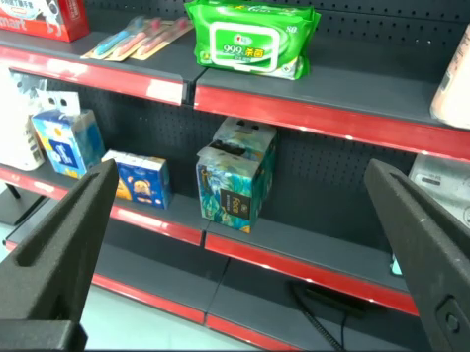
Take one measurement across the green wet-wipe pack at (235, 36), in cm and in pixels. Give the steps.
Physical span: about 17.8 cm
Opposite edges: (196, 33), (306, 43)
Apparent span = sqrt((306 - 196)^2 + (43 - 33)^2) = 110 px
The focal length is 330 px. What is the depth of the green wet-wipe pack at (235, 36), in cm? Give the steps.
Distance from the camera = focal length * physical span / apparent span = 330 * 17.8 / 110 = 53.4 cm
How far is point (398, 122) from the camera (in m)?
0.457
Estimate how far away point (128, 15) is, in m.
0.768
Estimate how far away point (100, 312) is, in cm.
105.6
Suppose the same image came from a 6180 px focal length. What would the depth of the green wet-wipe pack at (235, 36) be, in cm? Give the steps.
Distance from the camera = focal length * physical span / apparent span = 6180 * 17.8 / 110 = 1000.0 cm
